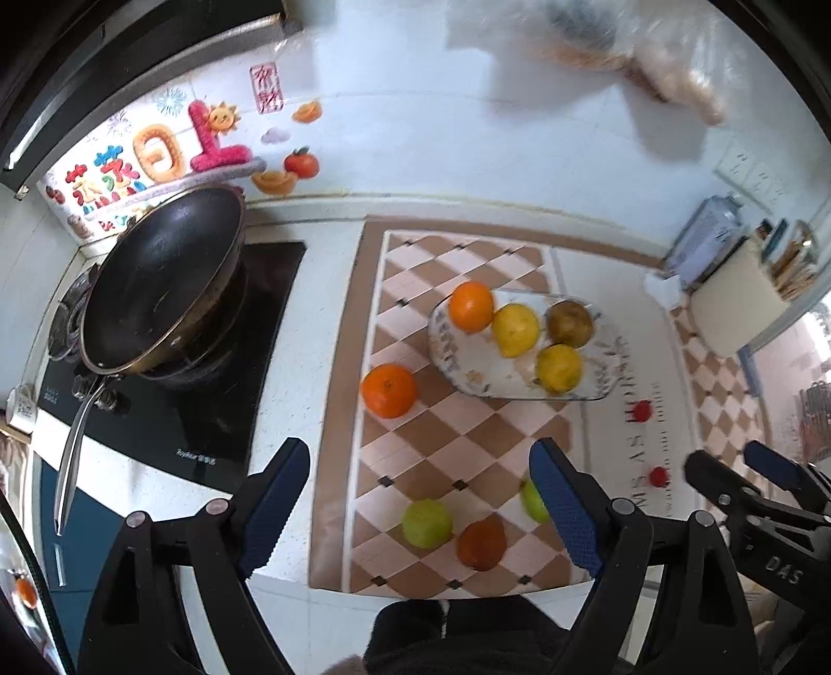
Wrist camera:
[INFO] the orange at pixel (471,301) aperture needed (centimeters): 6
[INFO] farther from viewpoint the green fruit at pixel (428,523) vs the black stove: black stove
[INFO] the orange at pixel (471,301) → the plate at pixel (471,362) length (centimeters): 8
